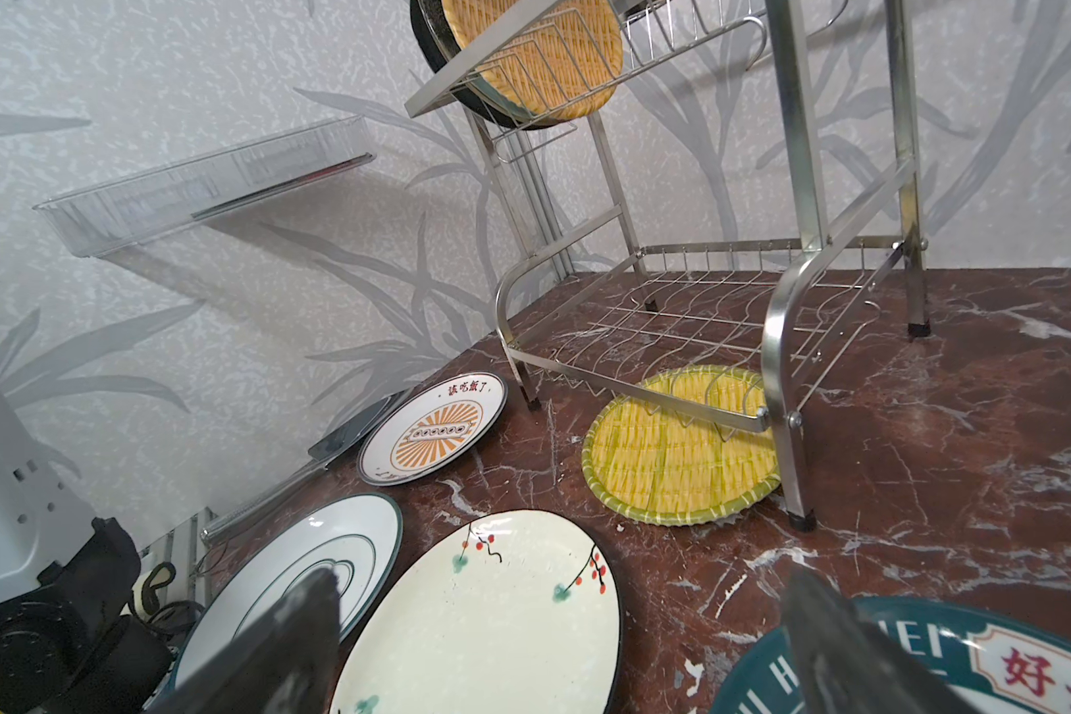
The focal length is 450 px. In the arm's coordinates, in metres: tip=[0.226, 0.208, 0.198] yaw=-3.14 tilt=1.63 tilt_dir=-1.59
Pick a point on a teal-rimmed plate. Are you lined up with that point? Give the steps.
Teal-rimmed plate: pixel (966, 675)
Where the gripper would land if it went straight down: below the picture
Offset right in the picture ≈ 0.129 m
Offset up in the picture ≈ 0.057 m
Picture right, in the arm's axes = (cos(yaw), sin(yaw)) = (cos(-3.14), sin(-3.14)) = (-1.000, -0.002)
Picture up, in the arm's axes = (-sin(yaw), cos(yaw)) = (0.002, -1.000)
Move = offset right × picture right + offset up × picture up = 0.129 × (-1.000, -0.002) + 0.057 × (0.002, -1.000) = (-0.129, -0.057) m
Target = tip + move = (0.226, 0.208) + (-0.129, -0.057) = (0.097, 0.151) m
Length of the move = √((-0.129)² + (-0.057)²) = 0.141 m
Lined up (within 0.02 m)? 0.141 ≥ 0.02, so no
